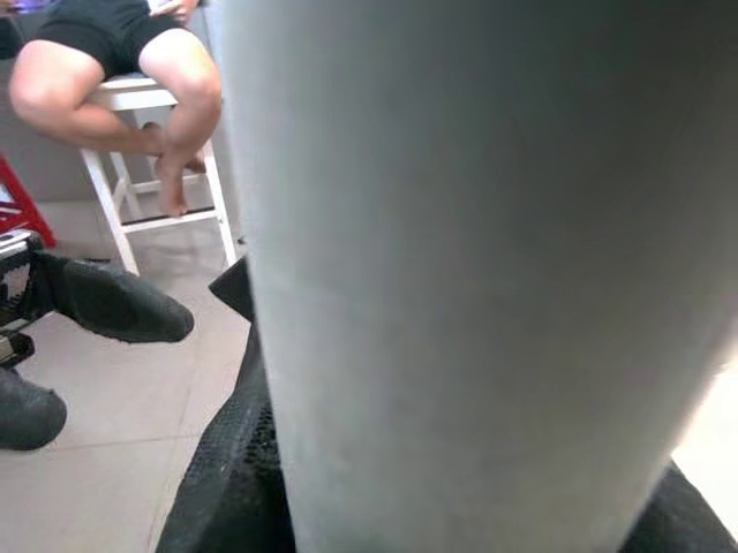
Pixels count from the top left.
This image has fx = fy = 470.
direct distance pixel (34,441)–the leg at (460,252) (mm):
214
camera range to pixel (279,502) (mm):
65
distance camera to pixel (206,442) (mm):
65
